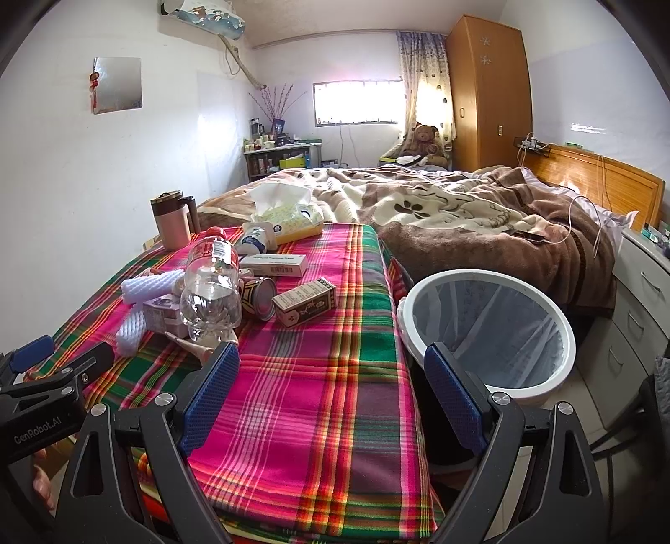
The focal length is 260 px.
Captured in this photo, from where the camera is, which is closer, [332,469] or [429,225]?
[332,469]

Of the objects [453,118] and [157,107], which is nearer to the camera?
[157,107]

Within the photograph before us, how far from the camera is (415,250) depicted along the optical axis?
2.057 ft

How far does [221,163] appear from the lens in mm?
1995

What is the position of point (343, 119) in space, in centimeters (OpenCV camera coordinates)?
(15.7, -170.7, 240.8)

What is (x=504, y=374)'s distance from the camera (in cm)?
32.5

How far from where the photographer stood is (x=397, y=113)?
7.427ft

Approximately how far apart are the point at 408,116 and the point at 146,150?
232.2 cm

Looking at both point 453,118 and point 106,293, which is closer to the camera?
point 106,293

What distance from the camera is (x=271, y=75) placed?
2.189 metres

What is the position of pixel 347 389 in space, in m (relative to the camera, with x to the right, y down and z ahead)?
(0.017, 0.098, 0.211)

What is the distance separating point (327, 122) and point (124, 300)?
9.135ft

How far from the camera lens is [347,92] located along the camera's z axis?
223.2 centimetres

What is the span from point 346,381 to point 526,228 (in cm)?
84.6

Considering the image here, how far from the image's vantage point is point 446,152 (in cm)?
225.3

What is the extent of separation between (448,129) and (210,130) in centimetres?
225.7

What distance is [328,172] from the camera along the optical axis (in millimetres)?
1503
